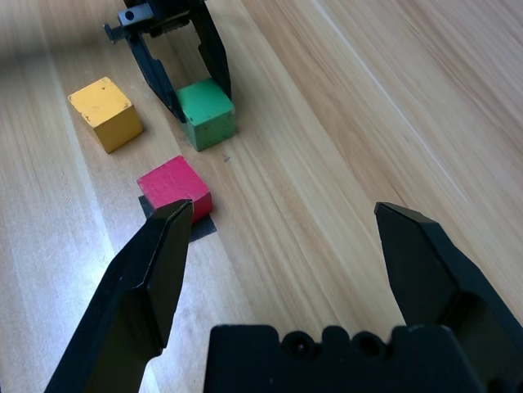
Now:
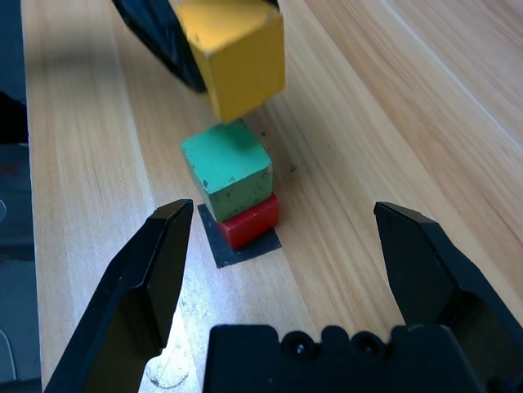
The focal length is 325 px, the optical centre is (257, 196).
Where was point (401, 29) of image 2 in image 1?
[326, 26]
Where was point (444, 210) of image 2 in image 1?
[355, 191]
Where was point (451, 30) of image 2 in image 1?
[369, 28]
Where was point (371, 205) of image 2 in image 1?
[296, 191]
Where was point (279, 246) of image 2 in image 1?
[215, 230]
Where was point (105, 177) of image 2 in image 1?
[46, 173]
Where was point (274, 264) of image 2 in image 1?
[211, 247]
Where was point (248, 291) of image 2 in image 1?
[188, 272]
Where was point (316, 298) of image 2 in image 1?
[247, 273]
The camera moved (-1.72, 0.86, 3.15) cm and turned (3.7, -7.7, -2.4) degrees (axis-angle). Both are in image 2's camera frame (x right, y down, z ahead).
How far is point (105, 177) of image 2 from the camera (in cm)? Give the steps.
Match in image 1: (46, 173)
Lens distortion: small
With the camera's turn undone = (46, 173) rotated by (-3.7, 7.7, 2.4) degrees = (105, 188)
Shift in y = 188 - 177 = 11 px
Pixels from centre = 188 - 196 = -8 px
Depth = (focal length * move down - pixels from centre * move ahead) / shift = (325 * 0.86 - (-8) * 3.15) / 11 = (279.5 - (-25.2)) / 11 = 304.7 / 11 = 27.7 cm
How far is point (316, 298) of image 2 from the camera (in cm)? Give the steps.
Match in image 1: (247, 273)
Lens distortion: small
With the camera's turn undone = (247, 273) rotated by (-3.7, 7.7, 2.4) degrees = (287, 296)
Shift in x = 287 - 316 = -29 px
Pixels from centre = 287 - 257 = 30 px
Depth = (focal length * move right - pixels from centre * move ahead) / shift = (325 * (-1.72) - 30 * 3.15) / (-29) = (-559 - 94.5) / (-29) = -653.5 / (-29) = 22.5 cm
